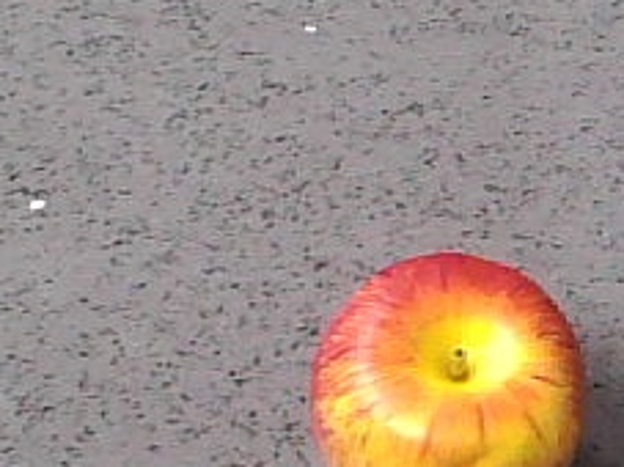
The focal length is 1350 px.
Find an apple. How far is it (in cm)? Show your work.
Location: (452, 396)
Edge pixels: (312, 399), (584, 399)
Span in the image = 584 - 312 = 272 px
Real span ≈ 7.0 cm
Depth = focal length · real span / span in the image = 1350 · 7.0 / 272 = 34.7 cm
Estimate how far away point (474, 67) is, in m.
0.471
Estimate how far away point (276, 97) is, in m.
0.460
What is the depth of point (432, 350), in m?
0.346
